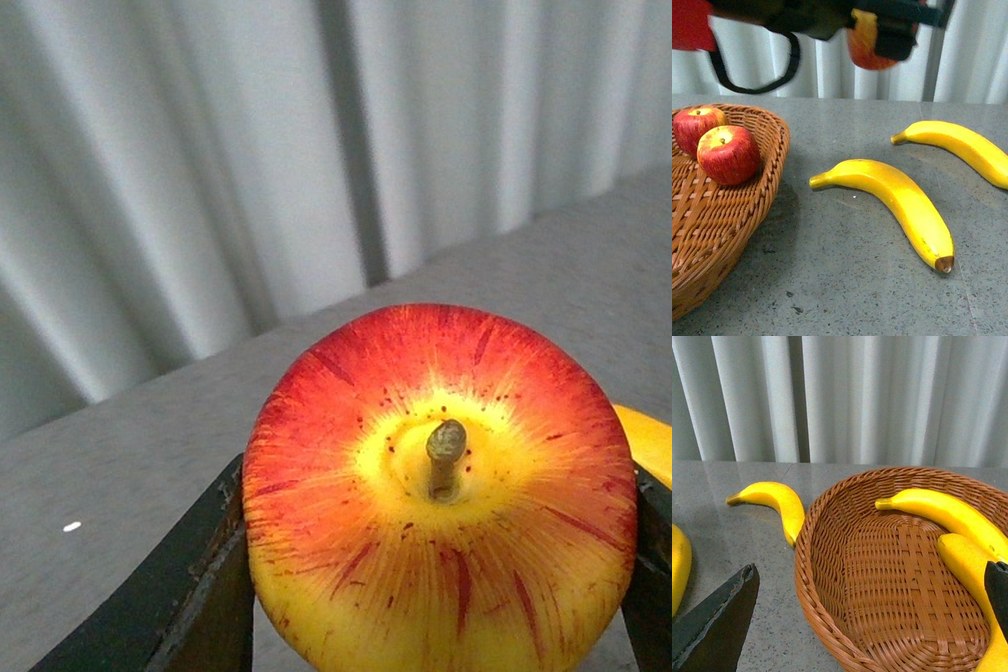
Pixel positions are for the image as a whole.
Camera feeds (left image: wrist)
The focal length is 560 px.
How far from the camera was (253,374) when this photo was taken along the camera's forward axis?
41.9cm

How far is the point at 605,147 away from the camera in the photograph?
50.5 centimetres

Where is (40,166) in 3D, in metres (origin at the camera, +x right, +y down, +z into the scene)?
(-0.183, -0.105, 0.356)

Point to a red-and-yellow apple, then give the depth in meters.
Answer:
(441, 492), 0.078 meters

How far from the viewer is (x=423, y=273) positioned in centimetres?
47.5

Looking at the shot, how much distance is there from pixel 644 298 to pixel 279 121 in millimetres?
291

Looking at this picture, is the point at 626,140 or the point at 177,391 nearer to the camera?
the point at 177,391

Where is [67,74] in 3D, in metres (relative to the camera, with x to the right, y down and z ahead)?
(-0.147, -0.143, 0.315)

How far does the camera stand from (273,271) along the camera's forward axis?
46.6cm

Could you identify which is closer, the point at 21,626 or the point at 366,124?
the point at 21,626

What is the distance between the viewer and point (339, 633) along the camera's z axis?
0.070 meters

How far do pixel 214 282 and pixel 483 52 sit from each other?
0.265 metres

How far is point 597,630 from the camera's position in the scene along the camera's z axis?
2.73 inches

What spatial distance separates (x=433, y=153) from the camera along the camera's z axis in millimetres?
450

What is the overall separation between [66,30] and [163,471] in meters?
0.256

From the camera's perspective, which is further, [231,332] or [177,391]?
[231,332]

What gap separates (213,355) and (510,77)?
12.52 inches

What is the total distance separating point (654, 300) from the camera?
0.396 metres
